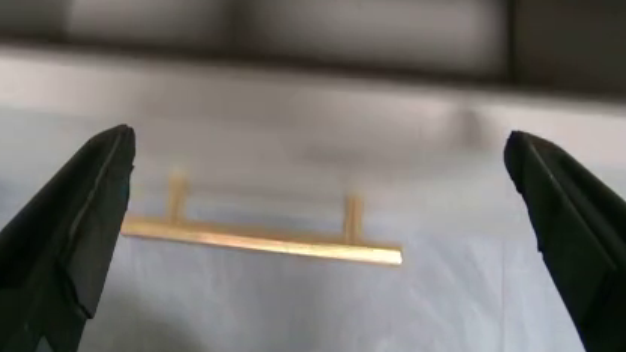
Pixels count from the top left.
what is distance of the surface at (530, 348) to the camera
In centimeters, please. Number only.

64.5

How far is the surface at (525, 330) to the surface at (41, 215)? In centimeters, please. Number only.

67.1

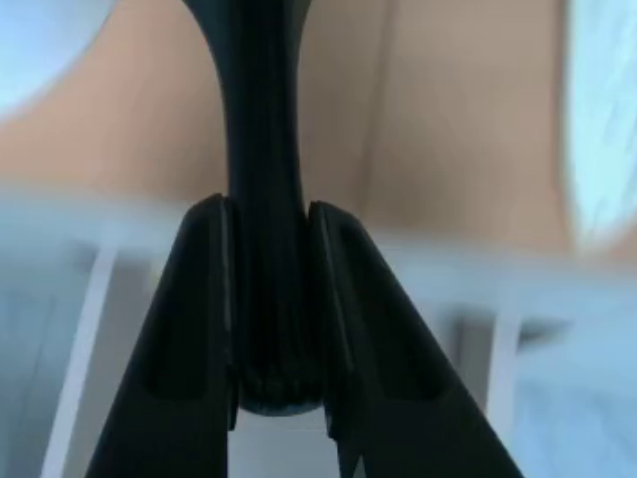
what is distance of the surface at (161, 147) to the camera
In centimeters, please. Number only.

24.5

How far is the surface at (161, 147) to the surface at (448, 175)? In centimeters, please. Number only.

11.8

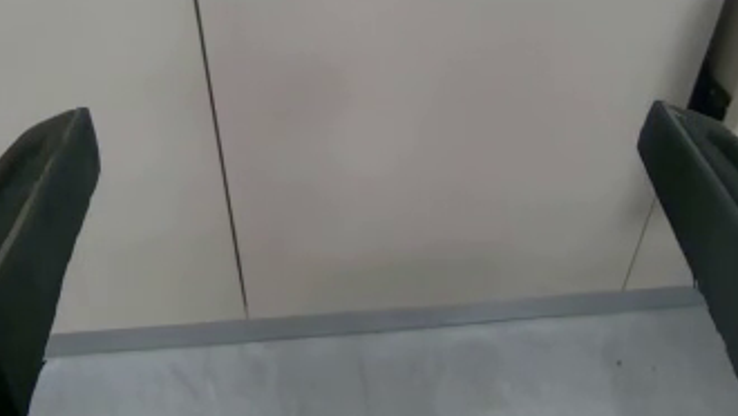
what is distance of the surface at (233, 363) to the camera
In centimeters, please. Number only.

82.5

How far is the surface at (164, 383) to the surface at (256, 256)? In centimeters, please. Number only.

23.3

